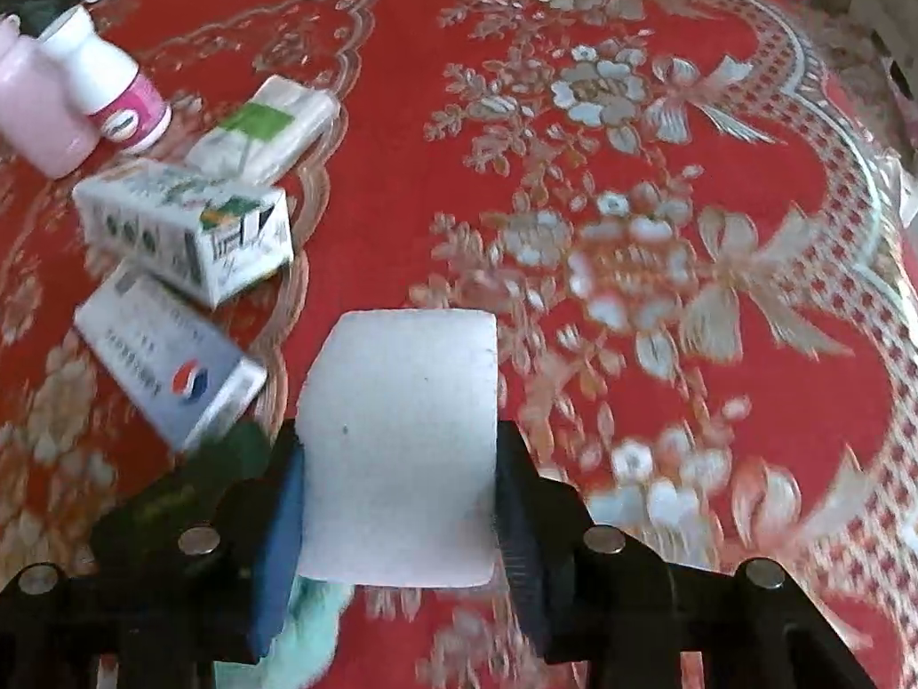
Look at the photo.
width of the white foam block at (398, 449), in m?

Approx. 0.038 m

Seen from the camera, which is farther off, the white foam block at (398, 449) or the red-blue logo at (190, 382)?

The red-blue logo

